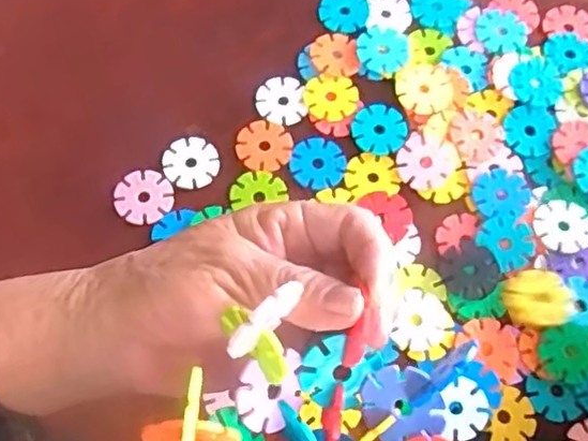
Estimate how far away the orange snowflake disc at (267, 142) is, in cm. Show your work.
Edges: (234, 146), (292, 146)
Real span ≈ 3.3 cm
Span in pixels = 292 - 234 = 58 px
Focal length ≈ 680 px
Depth = focal length × real span / span in pixels = 680 × 3.3 / 58 = 38.7 cm
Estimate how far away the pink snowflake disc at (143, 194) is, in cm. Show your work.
Edges: (112, 198), (174, 198)
Real span ≈ 3.4 cm
Span in pixels = 174 - 112 = 62 px
Depth = focal length × real span / span in pixels = 680 × 3.4 / 62 = 37.3 cm
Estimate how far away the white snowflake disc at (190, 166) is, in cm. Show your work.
Edges: (161, 163), (220, 163)
Real span ≈ 3.3 cm
Span in pixels = 220 - 161 = 59 px
Depth = focal length × real span / span in pixels = 680 × 3.3 / 59 = 38.0 cm
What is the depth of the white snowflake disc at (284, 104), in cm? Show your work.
Edges: (255, 107), (306, 107)
Real span ≈ 3.0 cm
Span in pixels = 306 - 255 = 51 px
Depth = focal length × real span / span in pixels = 680 × 3.0 / 51 = 40.0 cm
